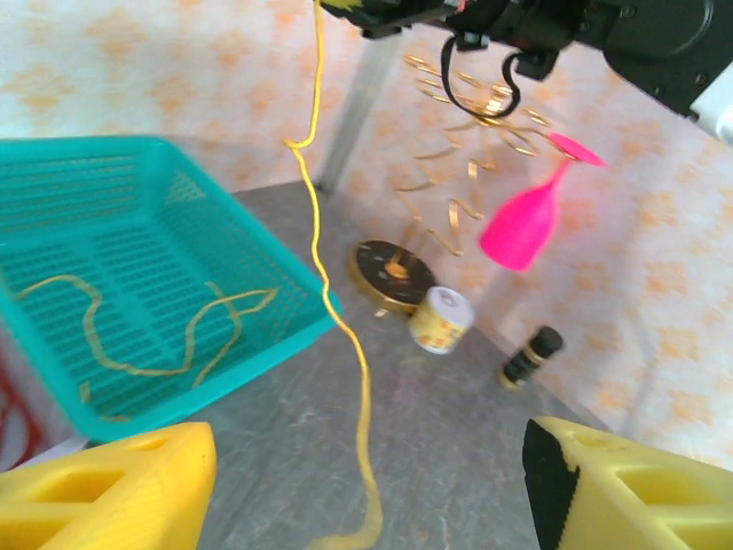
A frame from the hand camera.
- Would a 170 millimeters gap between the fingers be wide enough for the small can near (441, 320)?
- Yes
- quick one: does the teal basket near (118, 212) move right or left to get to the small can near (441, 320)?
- Right
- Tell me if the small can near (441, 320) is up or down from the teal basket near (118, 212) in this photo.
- Down
